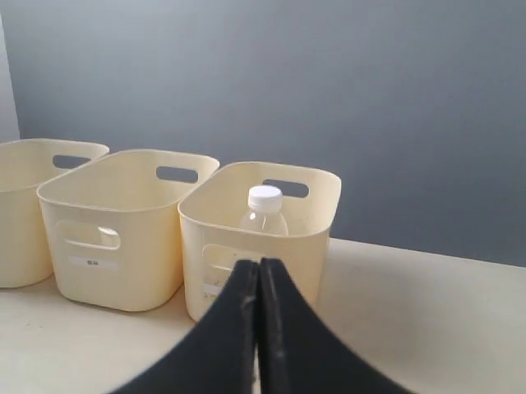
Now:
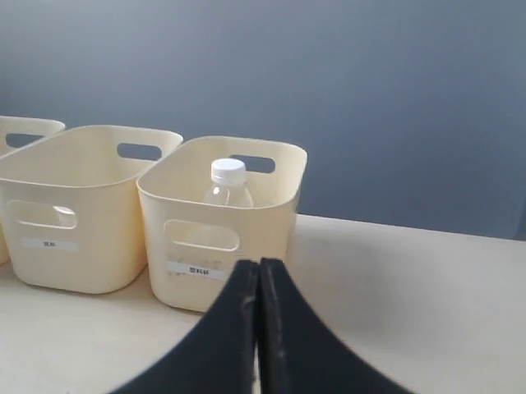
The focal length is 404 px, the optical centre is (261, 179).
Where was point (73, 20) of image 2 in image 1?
[119, 49]
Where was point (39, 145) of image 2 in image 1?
[86, 168]
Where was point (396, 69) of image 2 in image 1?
[432, 95]
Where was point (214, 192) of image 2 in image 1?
[251, 217]
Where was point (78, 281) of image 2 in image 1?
[118, 299]
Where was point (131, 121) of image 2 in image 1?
[168, 144]
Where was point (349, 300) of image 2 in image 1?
[383, 331]
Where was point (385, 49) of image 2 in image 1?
[420, 76]
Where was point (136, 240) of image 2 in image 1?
[174, 261]
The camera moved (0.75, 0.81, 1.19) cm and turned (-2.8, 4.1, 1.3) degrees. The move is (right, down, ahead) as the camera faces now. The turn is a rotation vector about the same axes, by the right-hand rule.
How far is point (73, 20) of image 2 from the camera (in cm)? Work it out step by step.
Same point in image 1: (119, 49)
Lens distortion: small
With the camera's turn undone = (119, 49) rotated by (2.8, -4.1, -1.3) degrees = (79, 26)
Shift in x = 79 − 73 = 6 px, too small to triangulate
Depth by eye ≈ 96.7 cm
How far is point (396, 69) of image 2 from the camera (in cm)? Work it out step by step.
Same point in image 1: (432, 95)
Lens distortion: small
With the camera's turn undone = (432, 95) rotated by (2.8, -4.1, -1.3) degrees = (398, 73)
Shift in y = 73 − 69 = 4 px, too small to triangulate
Depth by eye ≈ 90.1 cm
